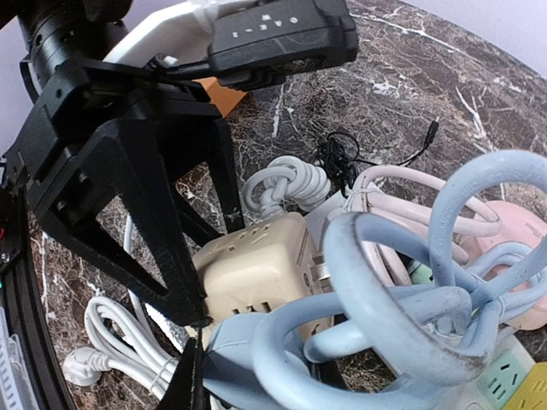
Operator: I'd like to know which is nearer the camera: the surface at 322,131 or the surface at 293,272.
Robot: the surface at 293,272
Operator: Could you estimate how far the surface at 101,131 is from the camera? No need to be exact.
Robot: 0.08 m
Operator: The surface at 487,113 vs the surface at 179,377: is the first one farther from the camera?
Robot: yes
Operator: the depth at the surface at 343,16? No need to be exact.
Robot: 0.08 m
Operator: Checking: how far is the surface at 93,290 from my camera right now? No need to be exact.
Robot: 0.25 m
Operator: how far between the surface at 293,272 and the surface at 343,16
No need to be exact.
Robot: 0.09 m
